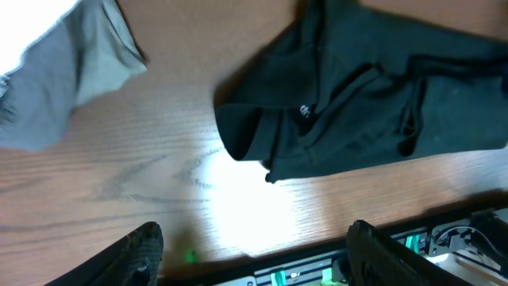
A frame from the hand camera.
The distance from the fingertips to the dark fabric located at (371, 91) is 10.6in.
